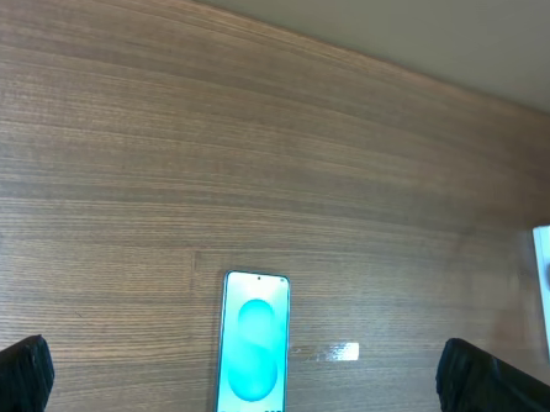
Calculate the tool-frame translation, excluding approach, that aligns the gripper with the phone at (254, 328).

Go 0.4 cm right and 19.5 cm down.

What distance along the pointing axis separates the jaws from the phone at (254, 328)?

22.9 cm forward.

